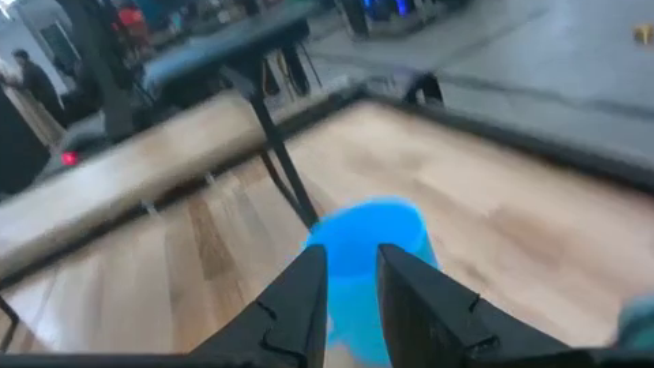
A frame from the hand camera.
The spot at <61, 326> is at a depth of 20.3 inches.
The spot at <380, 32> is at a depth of 192.4 inches.
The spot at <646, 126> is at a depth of 73.3 inches.
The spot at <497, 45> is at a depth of 128.9 inches.
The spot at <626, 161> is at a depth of 15.0 inches.
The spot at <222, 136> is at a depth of 16.3 inches.
